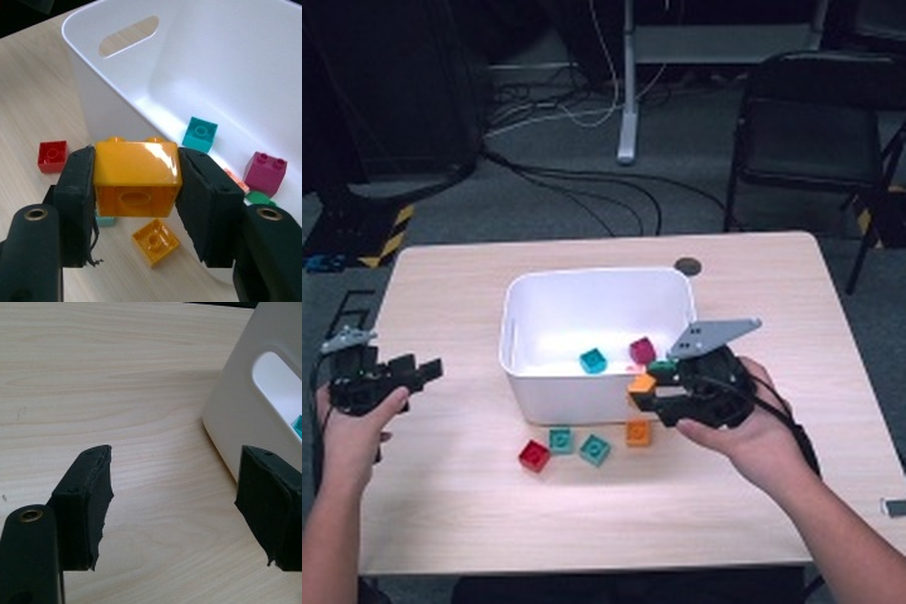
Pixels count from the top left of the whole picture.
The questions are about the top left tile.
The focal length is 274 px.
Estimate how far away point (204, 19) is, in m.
0.31
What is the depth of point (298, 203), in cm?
27.7
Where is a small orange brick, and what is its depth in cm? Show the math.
Location: (155, 240)
Edges: (141, 251), (170, 232)
Size in pixels = √((170 - 141)² + (251 - 232)²) = 35 px
Real size ≈ 3.3 cm
Depth = focal length × real size / size in pixels = 274 × 3.3 / 35 = 25.8 cm
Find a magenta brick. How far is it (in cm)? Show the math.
Location: (266, 172)
Edges: (259, 190), (270, 156)
Size in pixels = √((270 - 259)² + (190 - 156)²) = 36 px
Real size ≈ 3.7 cm
Depth = focal length × real size / size in pixels = 274 × 3.7 / 36 = 28.2 cm
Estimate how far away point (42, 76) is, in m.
0.42
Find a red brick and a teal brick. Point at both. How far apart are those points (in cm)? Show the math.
Red brick: at (52, 155), depth ≈ 31.9 cm
Teal brick: at (200, 134), depth ≈ 31.4 cm
Difference across the image ≈ 17.3 cm
Depth difference = 31.9 - 31.4 = 0.5 cm
Straight-line distance = √(difference across the image² + depth difference²) = √(17.3² + 0.5²) = 17.3 cm
